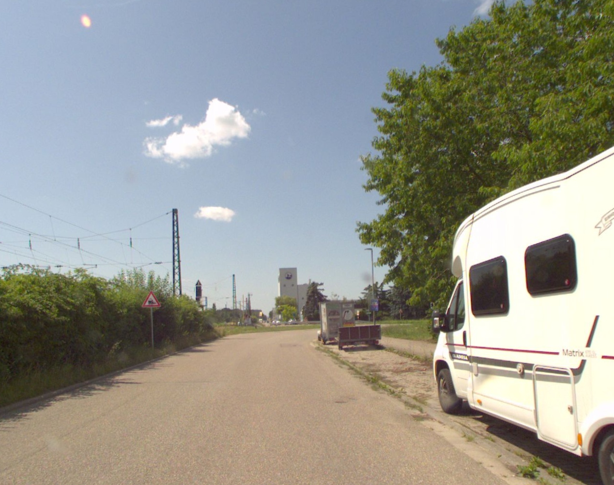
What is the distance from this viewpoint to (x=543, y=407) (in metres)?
4.42

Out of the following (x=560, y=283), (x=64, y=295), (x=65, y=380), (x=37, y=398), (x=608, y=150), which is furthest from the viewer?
(x=64, y=295)

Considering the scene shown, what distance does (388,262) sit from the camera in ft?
41.7

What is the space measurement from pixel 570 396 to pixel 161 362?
14.7 m

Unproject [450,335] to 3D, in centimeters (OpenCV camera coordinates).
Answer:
(211, 140, 710)

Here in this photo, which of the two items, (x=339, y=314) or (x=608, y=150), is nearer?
(x=608, y=150)

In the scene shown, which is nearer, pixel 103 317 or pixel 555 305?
pixel 555 305

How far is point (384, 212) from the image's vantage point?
1245 centimetres

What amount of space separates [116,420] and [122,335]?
10.7m

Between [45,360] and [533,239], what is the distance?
35.7 ft

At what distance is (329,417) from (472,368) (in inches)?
87.8

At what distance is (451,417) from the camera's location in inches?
262

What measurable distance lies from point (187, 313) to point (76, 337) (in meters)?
15.7

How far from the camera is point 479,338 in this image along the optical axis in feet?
20.0

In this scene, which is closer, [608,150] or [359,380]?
[608,150]

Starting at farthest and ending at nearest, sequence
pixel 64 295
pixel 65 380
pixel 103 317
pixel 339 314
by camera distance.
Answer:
pixel 339 314 → pixel 103 317 → pixel 64 295 → pixel 65 380

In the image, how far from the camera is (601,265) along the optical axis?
3745 millimetres

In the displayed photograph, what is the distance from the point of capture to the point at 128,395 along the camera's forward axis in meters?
8.97

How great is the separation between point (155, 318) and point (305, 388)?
1497cm

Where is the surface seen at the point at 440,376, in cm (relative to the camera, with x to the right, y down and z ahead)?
(213, 216, 758)

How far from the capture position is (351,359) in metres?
16.6

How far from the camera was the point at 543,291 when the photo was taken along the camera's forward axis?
446 cm

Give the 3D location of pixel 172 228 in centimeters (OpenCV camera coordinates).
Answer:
(-1126, -100, 3857)
